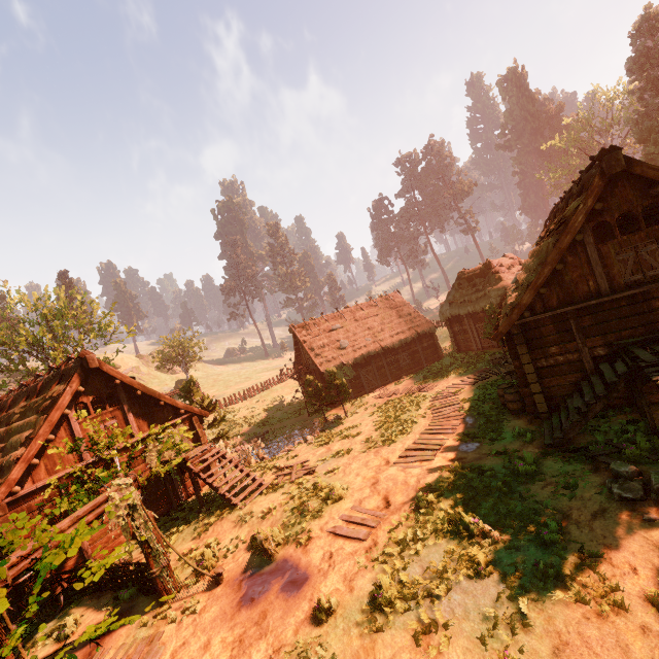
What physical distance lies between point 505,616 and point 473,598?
63cm

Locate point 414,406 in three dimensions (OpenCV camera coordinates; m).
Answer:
(4.75, 4.29, 18.42)

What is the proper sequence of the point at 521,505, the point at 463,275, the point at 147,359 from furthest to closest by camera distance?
the point at 147,359, the point at 463,275, the point at 521,505

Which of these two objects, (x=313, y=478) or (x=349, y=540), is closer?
(x=349, y=540)

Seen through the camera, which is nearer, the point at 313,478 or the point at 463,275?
the point at 313,478

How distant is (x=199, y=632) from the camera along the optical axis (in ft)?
25.1

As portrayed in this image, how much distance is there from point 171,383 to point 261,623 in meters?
59.6

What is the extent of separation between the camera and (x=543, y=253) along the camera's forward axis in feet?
40.1

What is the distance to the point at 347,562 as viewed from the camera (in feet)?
26.7

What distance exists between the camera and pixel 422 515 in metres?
8.80

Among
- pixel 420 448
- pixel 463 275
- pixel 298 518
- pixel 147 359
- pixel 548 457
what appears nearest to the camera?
pixel 548 457

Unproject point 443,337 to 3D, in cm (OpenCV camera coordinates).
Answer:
(1449, 98, 4197)

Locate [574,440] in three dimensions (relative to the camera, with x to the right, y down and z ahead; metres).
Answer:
(7.51, 3.40, 10.12)

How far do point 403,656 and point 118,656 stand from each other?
22.8 ft

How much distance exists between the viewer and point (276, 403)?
36.4 m

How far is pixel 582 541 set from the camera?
6.28 meters

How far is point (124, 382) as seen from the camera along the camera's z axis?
15.0m

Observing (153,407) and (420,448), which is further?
(153,407)

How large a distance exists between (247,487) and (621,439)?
1371 centimetres

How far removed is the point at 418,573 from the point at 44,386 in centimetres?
1729

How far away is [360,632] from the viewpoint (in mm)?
6160

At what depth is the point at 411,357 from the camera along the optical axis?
31.0m

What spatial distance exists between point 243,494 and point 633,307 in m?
15.2
